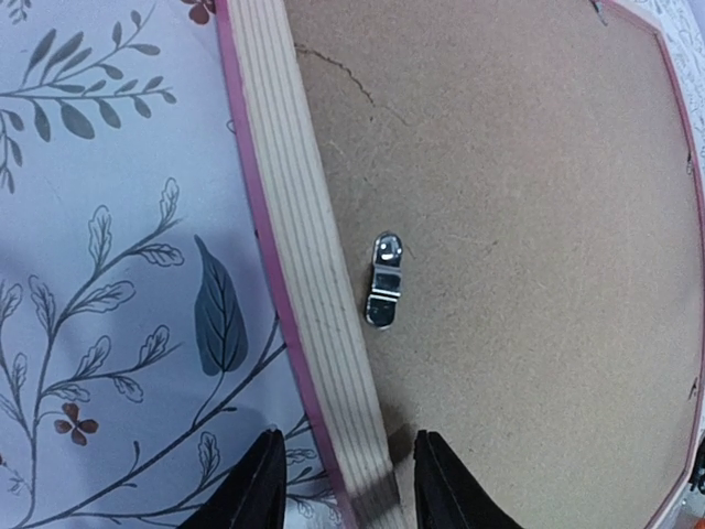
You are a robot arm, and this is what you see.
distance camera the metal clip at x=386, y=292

0.092 meters

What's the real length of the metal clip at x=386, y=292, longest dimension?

0.023 meters

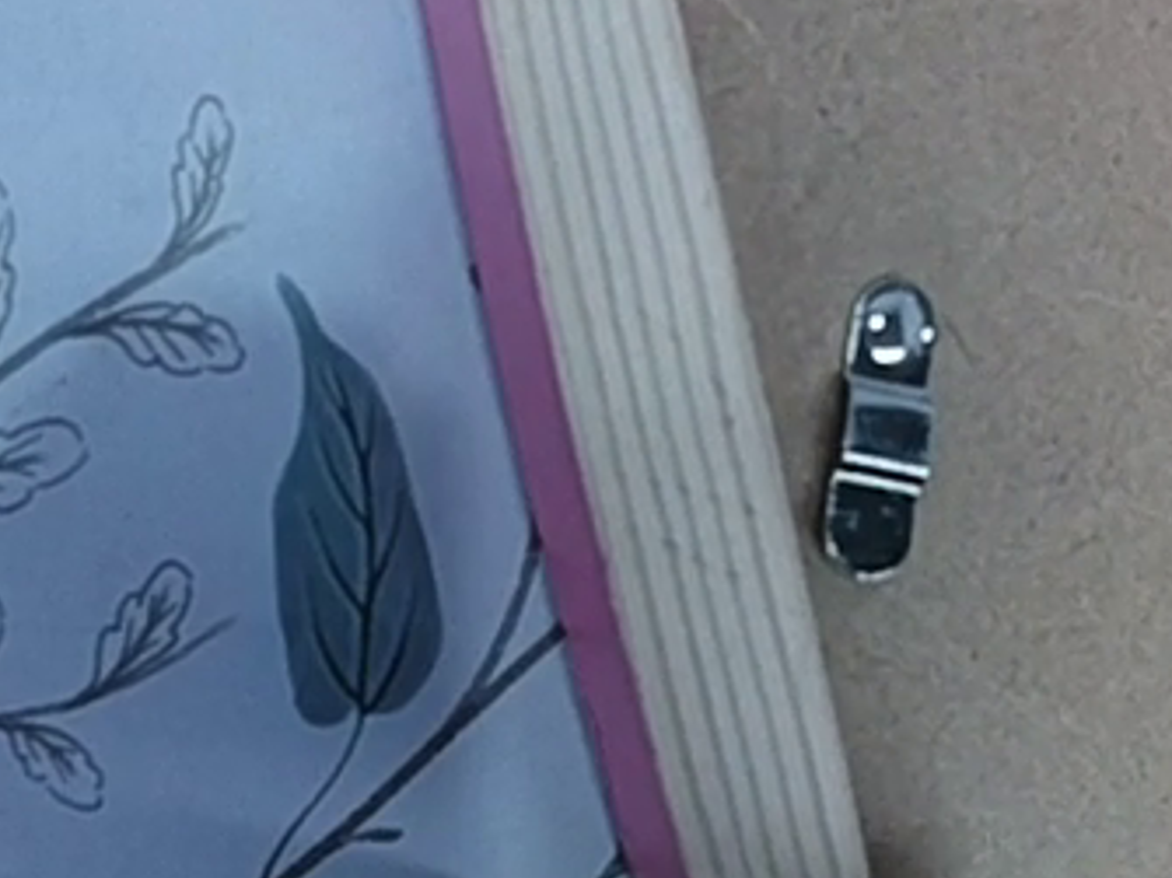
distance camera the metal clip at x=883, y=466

0.095 meters

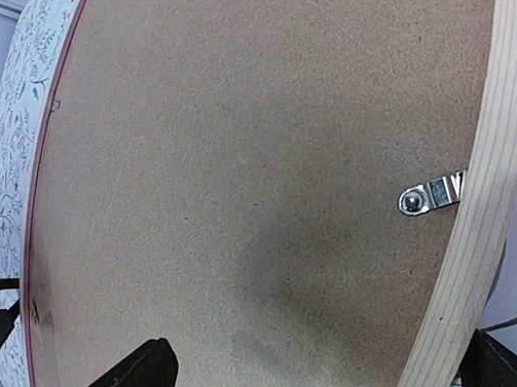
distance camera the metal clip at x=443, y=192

0.101 meters

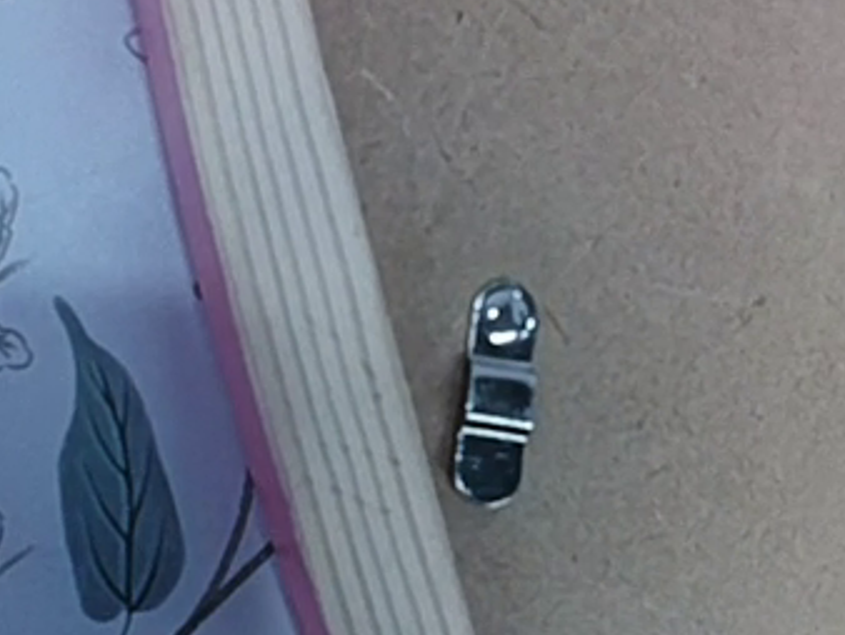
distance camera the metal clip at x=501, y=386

0.089 meters

